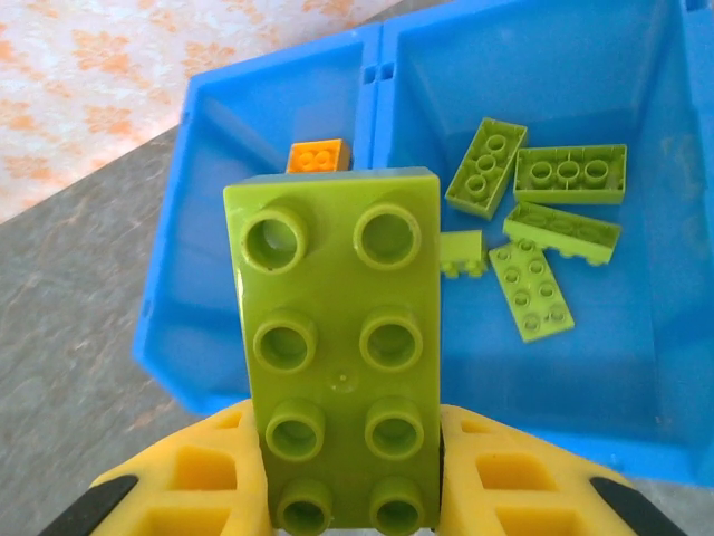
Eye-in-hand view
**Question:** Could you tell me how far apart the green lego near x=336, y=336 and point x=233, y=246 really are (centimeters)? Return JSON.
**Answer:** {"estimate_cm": 2.1}

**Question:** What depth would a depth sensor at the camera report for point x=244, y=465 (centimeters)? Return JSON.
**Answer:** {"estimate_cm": 6.7}

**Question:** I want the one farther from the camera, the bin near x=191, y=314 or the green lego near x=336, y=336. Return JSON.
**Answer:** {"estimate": "bin"}

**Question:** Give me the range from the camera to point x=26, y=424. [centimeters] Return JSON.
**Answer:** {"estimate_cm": 46.1}

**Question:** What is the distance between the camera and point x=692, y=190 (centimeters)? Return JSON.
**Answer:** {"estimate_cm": 18.1}

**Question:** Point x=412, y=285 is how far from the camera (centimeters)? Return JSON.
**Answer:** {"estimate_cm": 6.5}

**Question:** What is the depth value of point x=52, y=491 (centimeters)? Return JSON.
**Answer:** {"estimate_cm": 41.9}

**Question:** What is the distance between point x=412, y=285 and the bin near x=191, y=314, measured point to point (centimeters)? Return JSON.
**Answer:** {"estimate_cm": 26.4}

